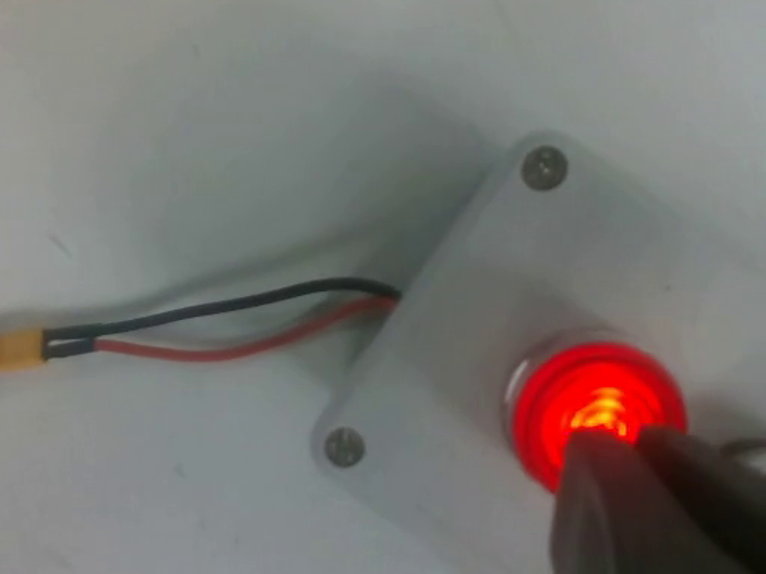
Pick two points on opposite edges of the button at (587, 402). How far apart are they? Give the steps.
Physical span ~ 2.6 cm
Edge pixels: (510, 440), (662, 367)
Span in the image = sqrt((662 - 510)**2 + (440 - 367)**2) = 169 px
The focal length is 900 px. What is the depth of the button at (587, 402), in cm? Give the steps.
Distance = focal length * physical span / span in the image = 900 * 2.6 / 169 = 13.8 cm
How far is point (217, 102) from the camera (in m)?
0.24
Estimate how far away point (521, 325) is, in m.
0.16
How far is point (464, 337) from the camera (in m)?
0.16
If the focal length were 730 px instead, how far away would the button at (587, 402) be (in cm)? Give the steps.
Distance = focal length * physical span / span in the image = 730 * 2.6 / 169 = 11.2 cm
